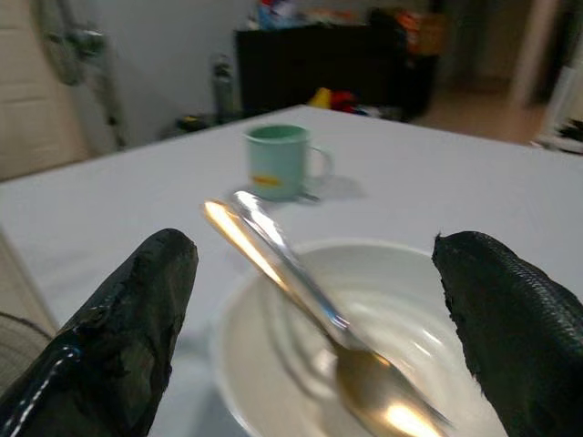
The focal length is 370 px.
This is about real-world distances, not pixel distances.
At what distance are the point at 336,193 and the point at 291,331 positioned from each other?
261mm

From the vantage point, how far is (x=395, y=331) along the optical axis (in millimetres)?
225

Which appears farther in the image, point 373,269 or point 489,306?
point 373,269

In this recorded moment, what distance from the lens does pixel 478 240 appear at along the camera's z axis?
8.7 centimetres

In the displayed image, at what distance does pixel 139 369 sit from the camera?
66 millimetres

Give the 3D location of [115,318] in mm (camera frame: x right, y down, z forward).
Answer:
(-30, 18, 64)

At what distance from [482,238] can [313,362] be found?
15.4 centimetres

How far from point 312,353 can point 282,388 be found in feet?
0.10

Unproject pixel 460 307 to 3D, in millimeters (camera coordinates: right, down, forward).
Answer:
(41, 23, 89)

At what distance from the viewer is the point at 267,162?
0.43 metres

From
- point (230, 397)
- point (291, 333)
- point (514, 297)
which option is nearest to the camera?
point (514, 297)

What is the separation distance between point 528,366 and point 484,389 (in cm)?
2.1

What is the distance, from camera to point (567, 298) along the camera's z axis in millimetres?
66

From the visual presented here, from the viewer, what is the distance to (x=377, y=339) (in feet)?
0.73

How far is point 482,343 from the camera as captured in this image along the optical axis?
0.261 feet

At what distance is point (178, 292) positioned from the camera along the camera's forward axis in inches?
3.27

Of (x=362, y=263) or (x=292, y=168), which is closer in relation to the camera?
(x=362, y=263)

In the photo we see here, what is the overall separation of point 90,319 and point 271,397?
152 millimetres

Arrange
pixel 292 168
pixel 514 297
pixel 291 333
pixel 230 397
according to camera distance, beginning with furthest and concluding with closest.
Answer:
pixel 292 168
pixel 291 333
pixel 230 397
pixel 514 297

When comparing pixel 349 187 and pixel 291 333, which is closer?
pixel 291 333

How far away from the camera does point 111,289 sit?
0.07 m

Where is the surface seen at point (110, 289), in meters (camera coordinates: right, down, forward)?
(-0.033, 0.014, 0.069)

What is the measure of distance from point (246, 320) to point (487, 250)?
0.15 m
